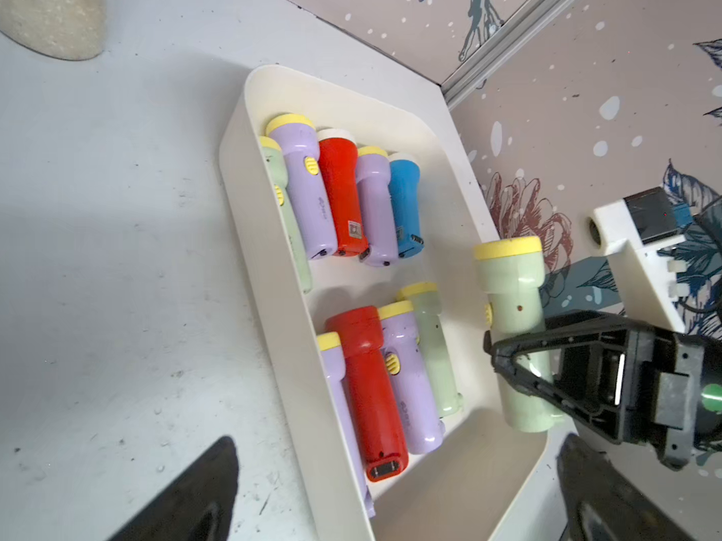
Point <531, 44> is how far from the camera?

About 60.6 cm

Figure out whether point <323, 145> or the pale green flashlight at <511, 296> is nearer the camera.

The pale green flashlight at <511, 296>

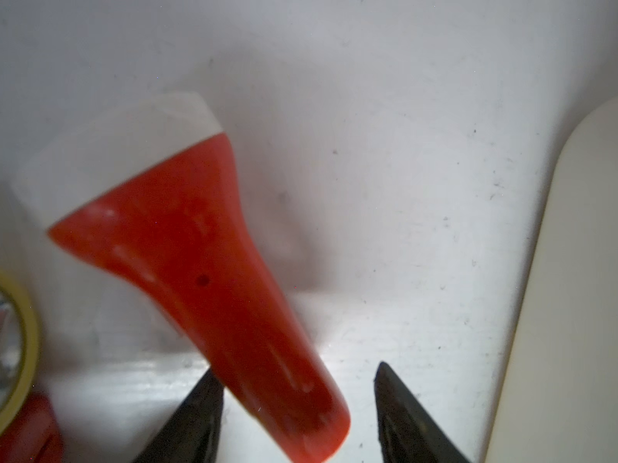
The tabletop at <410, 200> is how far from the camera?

About 12.8 cm

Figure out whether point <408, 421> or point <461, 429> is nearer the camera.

Point <408, 421>

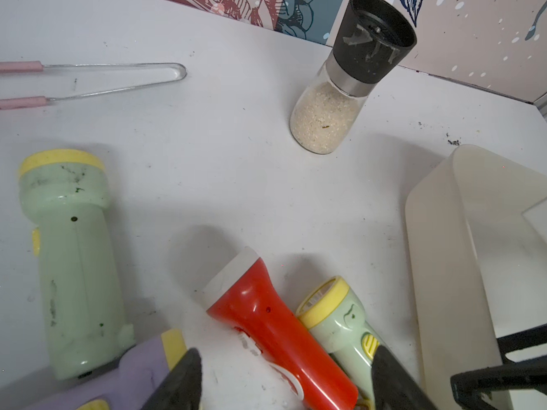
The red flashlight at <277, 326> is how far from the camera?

About 17.7 cm

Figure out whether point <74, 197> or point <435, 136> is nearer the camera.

Point <74, 197>

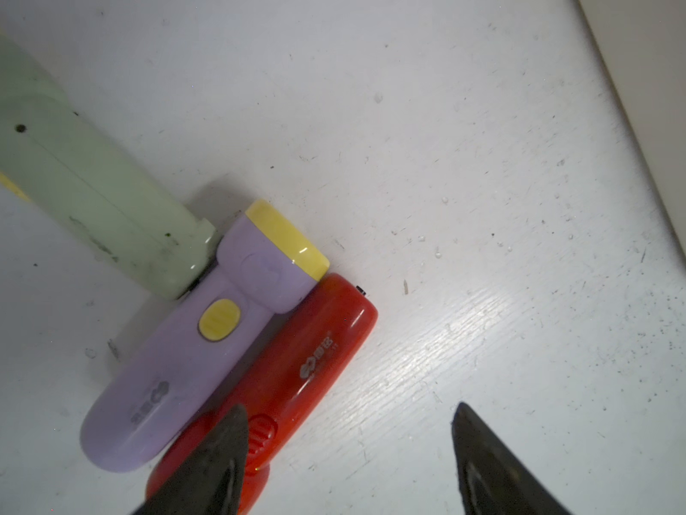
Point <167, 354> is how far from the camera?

About 11.8 cm

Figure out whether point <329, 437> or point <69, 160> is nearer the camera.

Point <69, 160>

